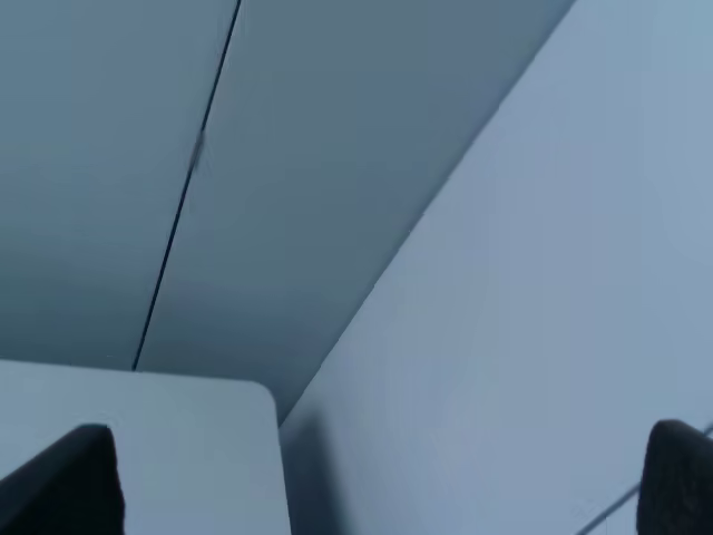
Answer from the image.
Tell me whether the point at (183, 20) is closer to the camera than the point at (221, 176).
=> Yes.
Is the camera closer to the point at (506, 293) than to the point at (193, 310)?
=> Yes.
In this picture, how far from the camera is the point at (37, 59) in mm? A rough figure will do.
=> 585 mm, roughly.
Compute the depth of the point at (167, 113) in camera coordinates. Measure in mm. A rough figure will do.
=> 640 mm, roughly.
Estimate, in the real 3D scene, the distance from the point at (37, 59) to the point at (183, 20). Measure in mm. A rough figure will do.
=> They're about 131 mm apart.
